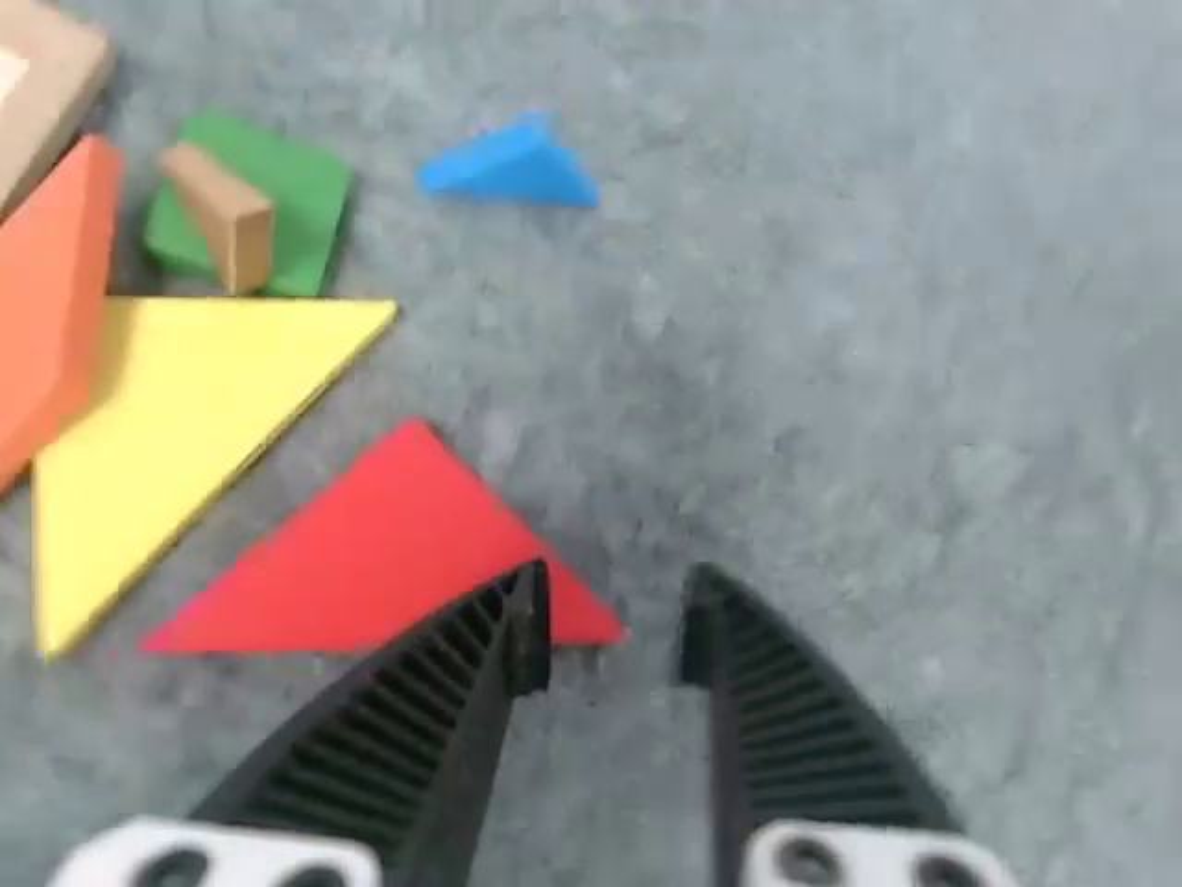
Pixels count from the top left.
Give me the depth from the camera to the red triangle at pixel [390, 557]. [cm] Maybe 17 cm.
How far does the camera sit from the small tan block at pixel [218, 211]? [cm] 16 cm.
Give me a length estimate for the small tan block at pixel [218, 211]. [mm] It's 32 mm long.
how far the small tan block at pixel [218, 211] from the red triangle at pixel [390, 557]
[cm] They're about 8 cm apart.
